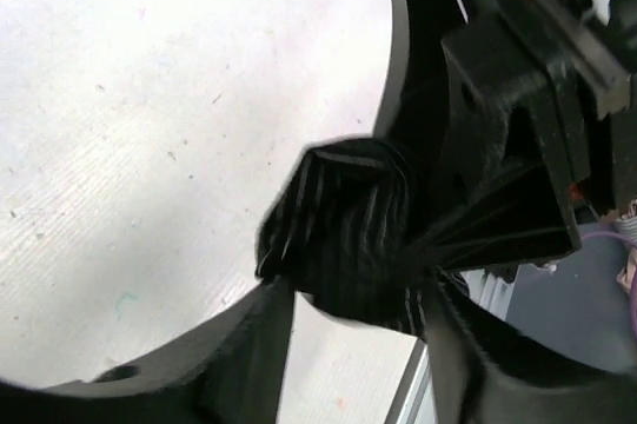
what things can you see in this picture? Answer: dark striped cloth, gripper fingers, white surface, black mechanical parts
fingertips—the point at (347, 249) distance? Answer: 1.4 cm
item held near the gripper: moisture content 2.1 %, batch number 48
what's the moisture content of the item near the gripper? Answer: its moisture content is 2.1 %.
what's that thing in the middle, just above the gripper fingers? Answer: a bunched-up piece of fabric
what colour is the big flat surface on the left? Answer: it's white, with little specks on it.
